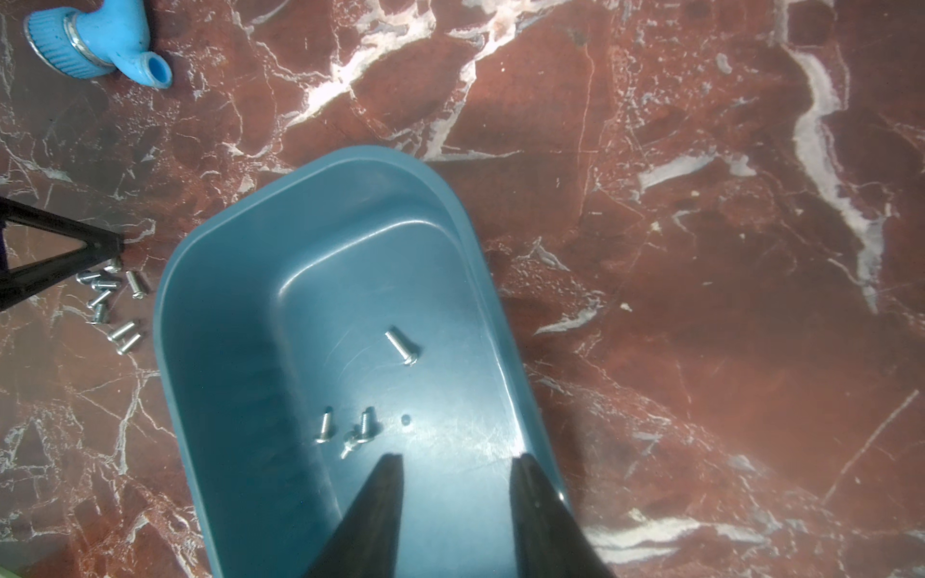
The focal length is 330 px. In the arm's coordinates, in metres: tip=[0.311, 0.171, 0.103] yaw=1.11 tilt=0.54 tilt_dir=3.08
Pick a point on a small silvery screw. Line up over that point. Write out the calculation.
Small silvery screw: pixel (409, 356)
Where the gripper would land: (493, 388)
Offset right in the picture ≈ -0.050 m
Offset up in the picture ≈ 0.014 m
Picture right, in the arm's axes = (cos(yaw), sin(yaw)) = (cos(1.11), sin(1.11)) = (0.445, 0.896)
Picture up, in the arm's axes = (-sin(yaw), cos(yaw)) = (-0.896, 0.445)
Move = offset right × picture right + offset up × picture up = -0.050 × (0.445, 0.896) + 0.014 × (-0.896, 0.445) = (-0.035, -0.039) m
Target = tip + move = (0.311, 0.171) + (-0.035, -0.039) = (0.276, 0.132) m
Length of the move = √((-0.035)² + (-0.039)²) = 0.052 m
Lined up already (within 0.02 m)? 0.052 ≥ 0.02, so no
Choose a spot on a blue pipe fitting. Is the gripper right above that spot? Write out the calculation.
Blue pipe fitting: pixel (88, 45)
Where the gripper would land: (493, 388)
Offset right in the picture ≈ -0.275 m
Offset up in the picture ≈ 0.206 m
Picture right, in the arm's axes = (cos(yaw), sin(yaw)) = (cos(1.11), sin(1.11)) = (0.445, 0.896)
Picture up, in the arm's axes = (-sin(yaw), cos(yaw)) = (-0.896, 0.445)
Move = offset right × picture right + offset up × picture up = -0.275 × (0.445, 0.896) + 0.206 × (-0.896, 0.445) = (-0.307, -0.155) m
Target = tip + move = (0.311, 0.171) + (-0.307, -0.155) = (0.004, 0.016) m
Length of the move = √((-0.307)² + (-0.155)²) = 0.344 m
Lined up (within 0.02 m)? 0.344 ≥ 0.02, so no
